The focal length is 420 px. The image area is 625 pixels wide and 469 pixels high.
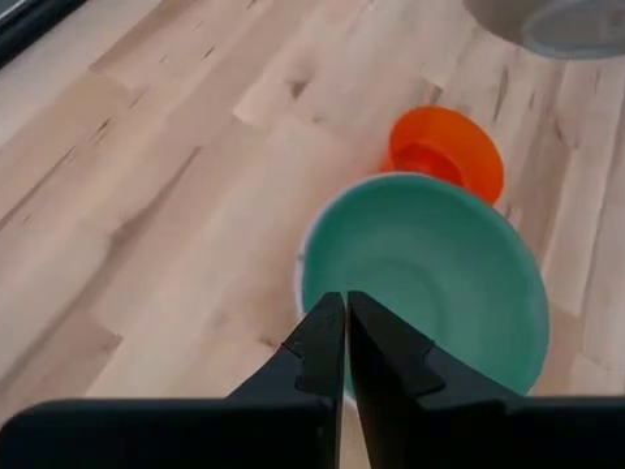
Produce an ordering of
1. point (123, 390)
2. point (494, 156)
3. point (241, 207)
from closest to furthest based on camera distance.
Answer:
point (123, 390) → point (241, 207) → point (494, 156)

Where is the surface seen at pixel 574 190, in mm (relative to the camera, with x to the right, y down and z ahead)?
(299, -50, 480)

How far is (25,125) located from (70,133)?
0.037 m

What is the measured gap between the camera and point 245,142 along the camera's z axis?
15.73 inches

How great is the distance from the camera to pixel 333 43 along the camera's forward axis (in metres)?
0.475

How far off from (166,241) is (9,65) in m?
0.218

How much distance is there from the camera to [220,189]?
1.233ft

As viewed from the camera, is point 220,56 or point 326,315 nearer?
point 326,315

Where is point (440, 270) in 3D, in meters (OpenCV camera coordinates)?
(0.105, 0.029, 0.347)

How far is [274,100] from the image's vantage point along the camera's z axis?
42.6cm

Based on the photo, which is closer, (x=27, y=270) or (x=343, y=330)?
(x=343, y=330)

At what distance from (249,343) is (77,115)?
25.1 cm

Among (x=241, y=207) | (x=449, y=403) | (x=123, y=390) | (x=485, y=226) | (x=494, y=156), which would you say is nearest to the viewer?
(x=449, y=403)

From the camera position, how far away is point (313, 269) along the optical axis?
11.21 inches

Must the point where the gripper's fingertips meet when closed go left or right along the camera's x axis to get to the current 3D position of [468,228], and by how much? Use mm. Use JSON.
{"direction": "right", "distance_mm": 113}

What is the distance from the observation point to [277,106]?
0.424 m

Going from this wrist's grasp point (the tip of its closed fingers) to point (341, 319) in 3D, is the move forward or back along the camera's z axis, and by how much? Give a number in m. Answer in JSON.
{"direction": "back", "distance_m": 0.024}

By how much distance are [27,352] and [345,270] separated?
0.238 meters

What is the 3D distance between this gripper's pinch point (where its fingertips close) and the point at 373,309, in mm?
19

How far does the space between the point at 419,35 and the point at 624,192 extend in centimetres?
30.7

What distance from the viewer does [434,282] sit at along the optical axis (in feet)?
1.142

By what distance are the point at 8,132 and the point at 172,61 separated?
0.158m

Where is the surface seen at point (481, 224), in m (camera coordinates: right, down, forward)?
(0.129, -0.007, 0.324)

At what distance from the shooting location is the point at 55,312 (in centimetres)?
30.7

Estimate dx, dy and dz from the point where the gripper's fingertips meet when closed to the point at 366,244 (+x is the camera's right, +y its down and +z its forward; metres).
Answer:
(0.034, -0.012, 0.229)

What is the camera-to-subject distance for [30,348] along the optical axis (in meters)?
0.294
